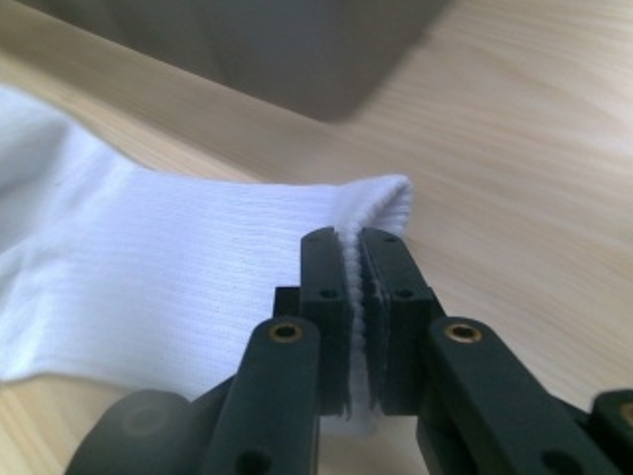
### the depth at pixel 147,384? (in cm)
9.7 centimeters

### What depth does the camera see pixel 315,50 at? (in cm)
13.3 centimeters

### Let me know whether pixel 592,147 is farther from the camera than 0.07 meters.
yes

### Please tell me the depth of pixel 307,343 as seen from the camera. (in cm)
6.6 centimeters

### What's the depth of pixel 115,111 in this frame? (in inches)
7.2 inches

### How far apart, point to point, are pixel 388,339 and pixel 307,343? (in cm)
1.6 centimeters

